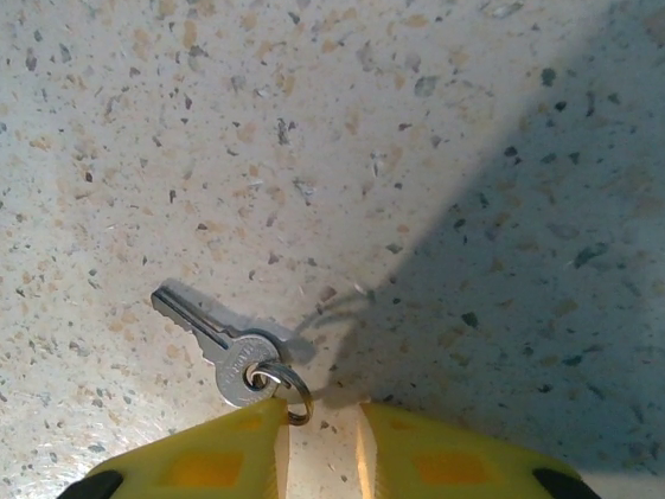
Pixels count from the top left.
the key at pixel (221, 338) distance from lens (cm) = 9.8
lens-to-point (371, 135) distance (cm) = 7.9
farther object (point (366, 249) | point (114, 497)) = point (366, 249)
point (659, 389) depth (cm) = 7.5
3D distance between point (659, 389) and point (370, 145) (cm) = 6.1
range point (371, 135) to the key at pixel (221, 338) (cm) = 5.2
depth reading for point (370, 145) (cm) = 8.0
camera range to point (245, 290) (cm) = 9.4
